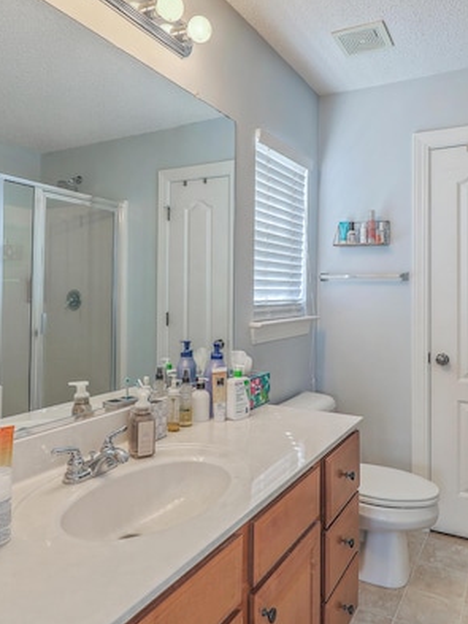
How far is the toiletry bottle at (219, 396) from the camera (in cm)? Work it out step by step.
Edges: (219, 367), (217, 420)
Physical size: about 19.1 cm
Size in the image = sqrt((219 - 217)^2 + (420 - 367)^2) = 53 px
Focal length: about 470 px
Depth = focal length * physical size / size in the image = 470 * 19.1 / 53 = 169.4 cm
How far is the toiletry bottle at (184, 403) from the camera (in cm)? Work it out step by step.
Edges: (186, 379), (185, 427)
Physical size: about 16.2 cm
Size in the image = sqrt((186 - 185)^2 + (427 - 379)^2) = 48 px
Depth = focal length * physical size / size in the image = 470 * 16.2 / 48 = 158.6 cm
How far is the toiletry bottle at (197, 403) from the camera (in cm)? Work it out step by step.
Edges: (187, 381), (187, 426)
Physical size: about 15.8 cm
Size in the image = 426 - 381 = 45 px
Depth = focal length * physical size / size in the image = 470 * 15.8 / 45 = 165.0 cm
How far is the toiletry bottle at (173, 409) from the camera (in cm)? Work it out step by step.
Edges: (173, 380), (174, 432)
Physical size: about 17.1 cm
Size in the image = sqrt((174 - 173)^2 + (432 - 380)^2) = 52 px
Depth = focal length * physical size / size in the image = 470 * 17.1 / 52 = 154.6 cm
